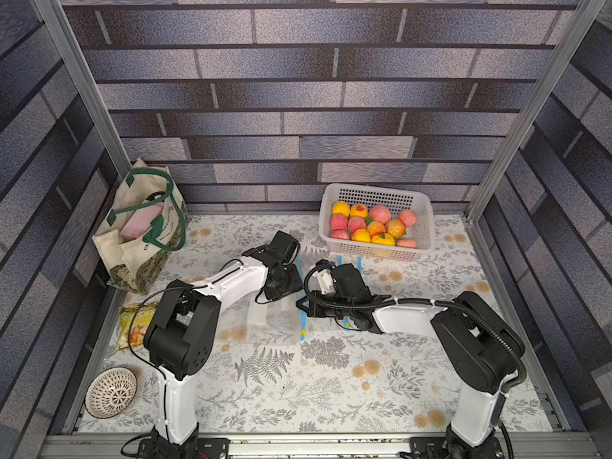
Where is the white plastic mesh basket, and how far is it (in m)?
(357, 221), 1.127 m
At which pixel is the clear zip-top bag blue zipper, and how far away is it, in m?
(284, 312), 0.977 m
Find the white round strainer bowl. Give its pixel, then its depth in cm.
(111, 391), 83.1 cm
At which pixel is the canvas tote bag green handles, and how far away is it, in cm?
(147, 225), 91.7 cm
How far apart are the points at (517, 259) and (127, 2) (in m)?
1.229
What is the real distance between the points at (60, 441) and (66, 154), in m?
0.679
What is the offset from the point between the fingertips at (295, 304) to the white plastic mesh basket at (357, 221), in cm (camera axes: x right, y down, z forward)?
20.7, -24.1, 19.5
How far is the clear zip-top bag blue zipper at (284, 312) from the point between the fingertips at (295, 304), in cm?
6.2
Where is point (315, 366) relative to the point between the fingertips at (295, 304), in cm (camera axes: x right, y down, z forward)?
5.1, 15.3, -4.6
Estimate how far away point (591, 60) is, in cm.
77.5
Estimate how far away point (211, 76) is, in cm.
90.0
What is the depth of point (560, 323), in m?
0.865
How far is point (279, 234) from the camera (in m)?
0.800
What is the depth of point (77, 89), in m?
0.885
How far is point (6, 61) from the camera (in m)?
0.660
